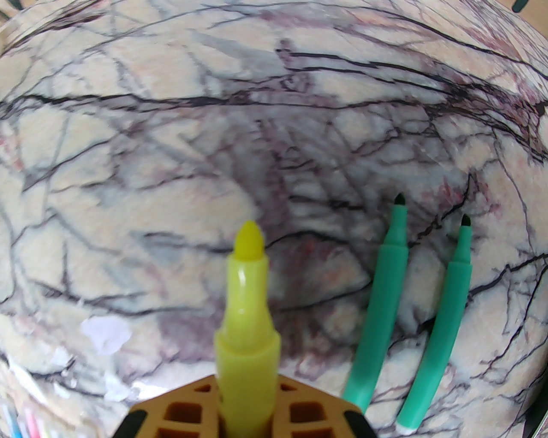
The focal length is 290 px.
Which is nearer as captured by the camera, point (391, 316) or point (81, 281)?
point (391, 316)

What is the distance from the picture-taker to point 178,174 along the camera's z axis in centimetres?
14.5

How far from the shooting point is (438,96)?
0.437 ft

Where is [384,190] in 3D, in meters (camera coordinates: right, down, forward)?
(0.069, -0.015, 0.132)

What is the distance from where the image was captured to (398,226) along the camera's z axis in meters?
0.119

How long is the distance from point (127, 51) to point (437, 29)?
0.233 meters

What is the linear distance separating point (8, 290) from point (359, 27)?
12.37 inches

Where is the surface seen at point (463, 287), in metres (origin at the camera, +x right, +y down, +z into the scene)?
(0.107, 0.033, 0.107)

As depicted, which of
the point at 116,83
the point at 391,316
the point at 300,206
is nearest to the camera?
the point at 391,316

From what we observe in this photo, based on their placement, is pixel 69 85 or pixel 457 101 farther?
pixel 69 85

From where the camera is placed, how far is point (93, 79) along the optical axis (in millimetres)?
163

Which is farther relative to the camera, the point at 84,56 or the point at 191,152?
the point at 84,56

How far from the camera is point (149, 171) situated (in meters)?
0.147

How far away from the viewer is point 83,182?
0.153m

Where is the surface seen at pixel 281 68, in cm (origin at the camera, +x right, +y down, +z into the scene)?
(2.0, -8.8, 14.6)

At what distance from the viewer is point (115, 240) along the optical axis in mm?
145

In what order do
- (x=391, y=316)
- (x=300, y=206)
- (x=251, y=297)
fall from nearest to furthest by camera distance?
1. (x=251, y=297)
2. (x=391, y=316)
3. (x=300, y=206)

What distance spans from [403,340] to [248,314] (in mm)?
102

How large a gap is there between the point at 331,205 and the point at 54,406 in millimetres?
236

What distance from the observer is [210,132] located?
146 millimetres

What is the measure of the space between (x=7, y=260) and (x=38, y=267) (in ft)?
0.141

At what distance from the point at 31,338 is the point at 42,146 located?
0.140 metres

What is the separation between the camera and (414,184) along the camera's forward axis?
130 mm
